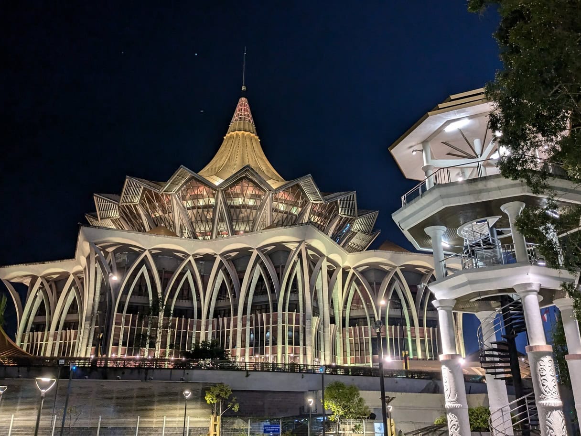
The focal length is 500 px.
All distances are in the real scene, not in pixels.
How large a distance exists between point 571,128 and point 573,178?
1223 millimetres

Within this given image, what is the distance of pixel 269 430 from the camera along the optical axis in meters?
24.9

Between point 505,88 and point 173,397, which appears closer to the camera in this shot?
point 505,88

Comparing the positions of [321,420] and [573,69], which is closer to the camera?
[573,69]

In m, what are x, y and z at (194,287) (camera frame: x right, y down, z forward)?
(-10.65, 7.63, 55.17)

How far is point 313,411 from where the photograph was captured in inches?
1415

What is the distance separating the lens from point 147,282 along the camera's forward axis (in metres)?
53.0

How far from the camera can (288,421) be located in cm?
2997

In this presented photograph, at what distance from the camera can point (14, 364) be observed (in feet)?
117

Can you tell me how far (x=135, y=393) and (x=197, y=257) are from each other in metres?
25.8

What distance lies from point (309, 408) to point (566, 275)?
970 inches

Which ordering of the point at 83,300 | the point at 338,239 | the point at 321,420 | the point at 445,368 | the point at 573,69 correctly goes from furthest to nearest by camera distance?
1. the point at 338,239
2. the point at 83,300
3. the point at 321,420
4. the point at 445,368
5. the point at 573,69

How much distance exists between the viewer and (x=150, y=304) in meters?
51.1

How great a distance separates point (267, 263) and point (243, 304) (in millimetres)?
5327

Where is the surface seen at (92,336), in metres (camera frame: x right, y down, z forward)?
(-20.07, 11.98, 50.53)

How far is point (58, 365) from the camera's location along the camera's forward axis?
33346 mm

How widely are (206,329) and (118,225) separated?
2142 centimetres

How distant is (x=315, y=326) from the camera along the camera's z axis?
52735 millimetres

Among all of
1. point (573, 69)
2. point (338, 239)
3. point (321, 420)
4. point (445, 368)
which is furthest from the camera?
point (338, 239)

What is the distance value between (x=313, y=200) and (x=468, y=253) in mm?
43236

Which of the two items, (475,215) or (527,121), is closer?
(527,121)

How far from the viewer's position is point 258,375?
35.7m

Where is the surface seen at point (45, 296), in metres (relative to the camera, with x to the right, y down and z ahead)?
(-28.60, 9.18, 58.14)
